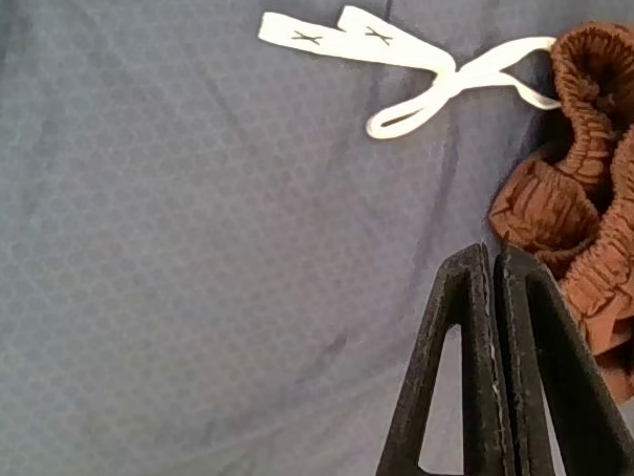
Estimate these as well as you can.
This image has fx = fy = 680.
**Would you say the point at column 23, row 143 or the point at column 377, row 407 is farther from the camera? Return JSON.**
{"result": "point at column 377, row 407"}

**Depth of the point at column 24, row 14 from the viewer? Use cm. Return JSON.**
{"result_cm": 27.6}

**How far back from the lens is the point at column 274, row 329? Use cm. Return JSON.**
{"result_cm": 32.9}

